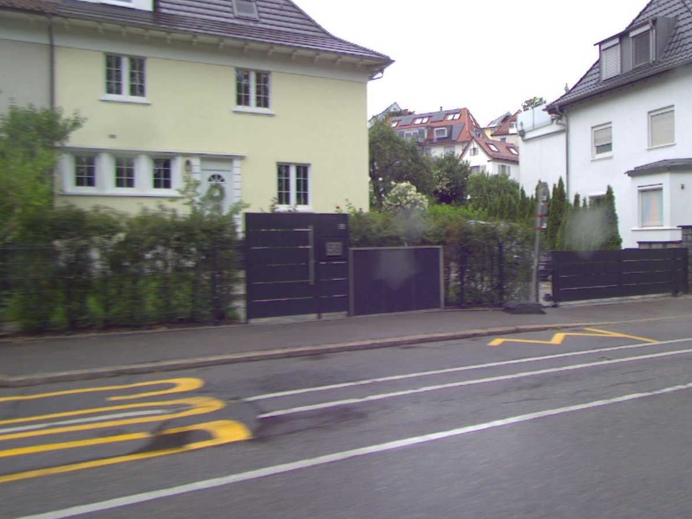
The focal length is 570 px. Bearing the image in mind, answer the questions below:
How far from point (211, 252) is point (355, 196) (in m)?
10.4

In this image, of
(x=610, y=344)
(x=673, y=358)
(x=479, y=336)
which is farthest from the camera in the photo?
(x=479, y=336)

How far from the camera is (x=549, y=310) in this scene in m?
11.0

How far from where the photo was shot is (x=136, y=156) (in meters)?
17.3

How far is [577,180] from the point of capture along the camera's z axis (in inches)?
938

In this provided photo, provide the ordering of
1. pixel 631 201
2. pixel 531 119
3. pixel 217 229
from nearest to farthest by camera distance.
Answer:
pixel 217 229, pixel 631 201, pixel 531 119

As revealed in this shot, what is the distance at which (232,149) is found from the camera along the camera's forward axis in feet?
59.4

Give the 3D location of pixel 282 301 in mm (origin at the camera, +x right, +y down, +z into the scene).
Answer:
(-1076, 690, 10016)

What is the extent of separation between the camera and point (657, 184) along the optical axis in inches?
747

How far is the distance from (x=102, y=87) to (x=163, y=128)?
1.93m

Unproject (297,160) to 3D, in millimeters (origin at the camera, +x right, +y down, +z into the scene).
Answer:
(-1562, -3160, 18978)

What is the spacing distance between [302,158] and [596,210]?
9.72m

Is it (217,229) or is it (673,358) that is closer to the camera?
(673,358)

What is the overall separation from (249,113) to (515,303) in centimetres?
1092

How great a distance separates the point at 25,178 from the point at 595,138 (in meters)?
20.3

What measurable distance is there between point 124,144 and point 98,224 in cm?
900

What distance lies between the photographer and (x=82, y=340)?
8338mm

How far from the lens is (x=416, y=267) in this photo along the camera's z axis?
1115 cm

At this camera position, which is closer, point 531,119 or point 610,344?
point 610,344

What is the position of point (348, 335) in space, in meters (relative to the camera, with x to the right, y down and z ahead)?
(0.06, 1.07, 8.41)

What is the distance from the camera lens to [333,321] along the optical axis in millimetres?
9616

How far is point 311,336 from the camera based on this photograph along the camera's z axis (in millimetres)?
8375

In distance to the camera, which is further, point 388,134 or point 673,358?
point 388,134
